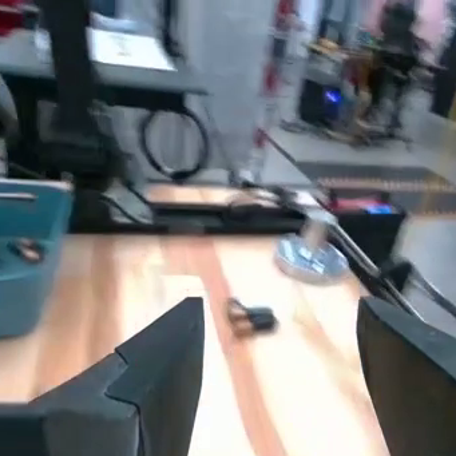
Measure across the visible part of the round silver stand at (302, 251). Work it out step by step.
Real size ≈ 7.9 cm
Opposite edges: (275, 259), (329, 244)
Size in the image = √((329 − 275)² + (259 − 244)²) = 56 px
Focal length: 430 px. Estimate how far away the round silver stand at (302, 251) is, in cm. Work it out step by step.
Depth = focal length × real size / size in the image = 430 × 7.9 / 56 = 60.7 cm
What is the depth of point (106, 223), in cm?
61.3
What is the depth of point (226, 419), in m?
0.374
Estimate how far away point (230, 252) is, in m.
0.626
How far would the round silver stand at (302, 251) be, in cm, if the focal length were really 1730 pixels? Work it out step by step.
Depth = focal length × real size / size in the image = 1730 × 7.9 / 56 = 244.1 cm
